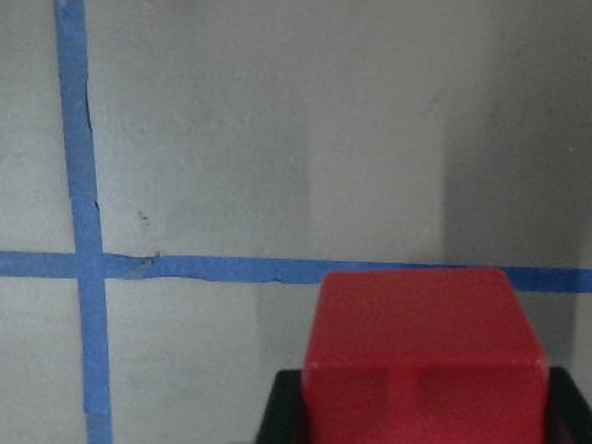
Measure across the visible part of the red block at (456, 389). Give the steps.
True span ≈ 4.9 cm
Edges: (304, 389), (547, 389)
Apparent span = 547 − 304 = 243 px
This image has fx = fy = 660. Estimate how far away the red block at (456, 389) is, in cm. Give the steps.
Depth = focal length × true span / apparent span = 660 × 4.9 / 243 = 13.3 cm
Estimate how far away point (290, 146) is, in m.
0.234
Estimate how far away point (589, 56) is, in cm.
22.7
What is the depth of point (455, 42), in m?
0.226
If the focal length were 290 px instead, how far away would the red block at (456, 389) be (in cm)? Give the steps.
Depth = focal length × true span / apparent span = 290 × 4.9 / 243 = 5.8 cm
